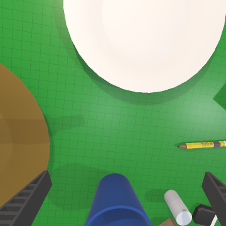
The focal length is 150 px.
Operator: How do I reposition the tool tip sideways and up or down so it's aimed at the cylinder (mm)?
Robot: right by 73 millimeters and down by 120 millimeters
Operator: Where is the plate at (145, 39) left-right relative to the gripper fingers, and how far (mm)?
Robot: right by 25 millimeters
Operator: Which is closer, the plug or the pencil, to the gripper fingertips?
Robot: the pencil
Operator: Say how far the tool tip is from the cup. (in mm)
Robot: 77 millimeters
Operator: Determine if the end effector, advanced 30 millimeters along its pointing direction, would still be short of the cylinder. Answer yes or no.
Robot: yes
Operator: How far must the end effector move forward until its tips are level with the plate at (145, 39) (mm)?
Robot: 144 millimeters
